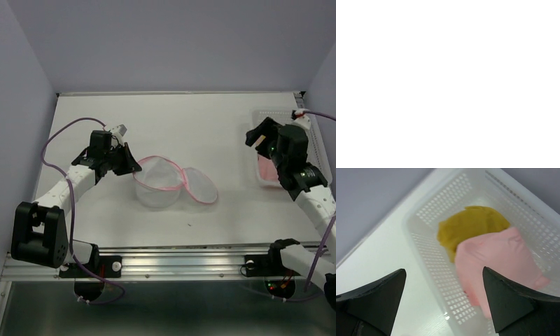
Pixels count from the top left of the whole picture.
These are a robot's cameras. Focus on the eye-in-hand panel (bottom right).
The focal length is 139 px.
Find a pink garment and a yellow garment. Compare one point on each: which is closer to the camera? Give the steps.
Pink garment: pixel (497, 259), depth: about 26.2 cm
Yellow garment: pixel (472, 224), depth: about 31.8 cm
Depths: 26.2 < 31.8
Closer to the camera: pink garment
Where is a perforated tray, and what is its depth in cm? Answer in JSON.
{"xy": [423, 214], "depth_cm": 36.6}
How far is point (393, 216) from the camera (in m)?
0.539
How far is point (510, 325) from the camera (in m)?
0.083
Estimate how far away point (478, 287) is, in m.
0.277
